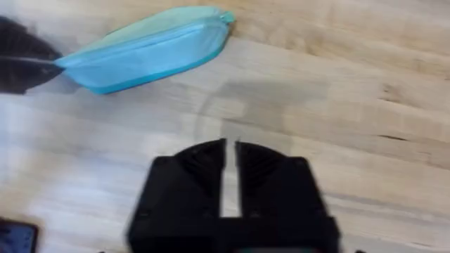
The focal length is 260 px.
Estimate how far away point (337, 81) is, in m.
0.425
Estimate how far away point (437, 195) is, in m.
0.443
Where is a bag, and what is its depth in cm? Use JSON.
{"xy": [166, 44], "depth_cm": 32.7}
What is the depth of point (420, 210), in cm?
44.5
